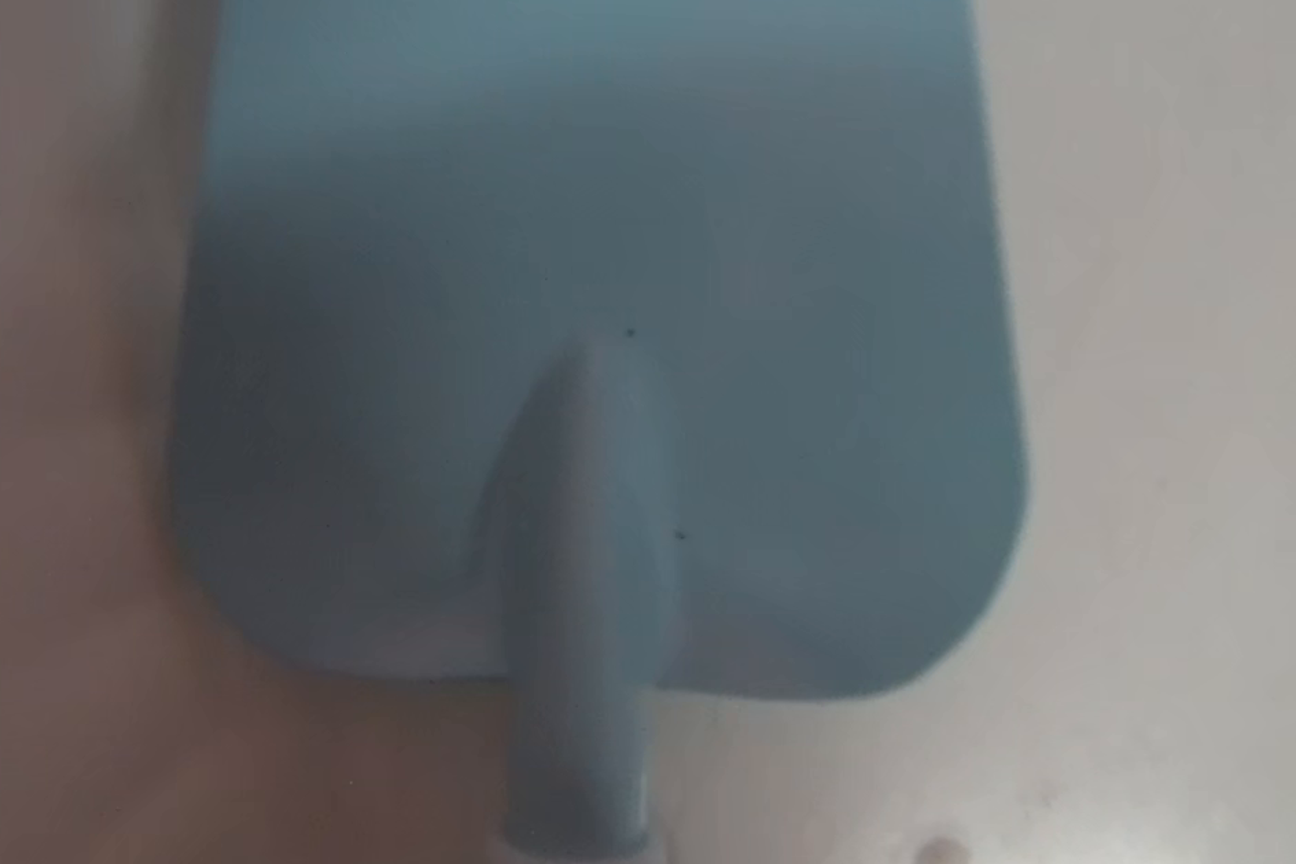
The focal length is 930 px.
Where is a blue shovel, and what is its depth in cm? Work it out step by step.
Location: (596, 220)
Edge pixels: (170, 471), (1023, 471)
Size in the image = 1023 - 170 = 853 px
True size ~ 8.6 cm
Distance from the camera = focal length * true size / size in the image = 930 * 8.6 / 853 = 9.4 cm
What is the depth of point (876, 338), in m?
0.091
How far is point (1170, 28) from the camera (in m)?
0.087
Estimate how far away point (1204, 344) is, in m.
0.090
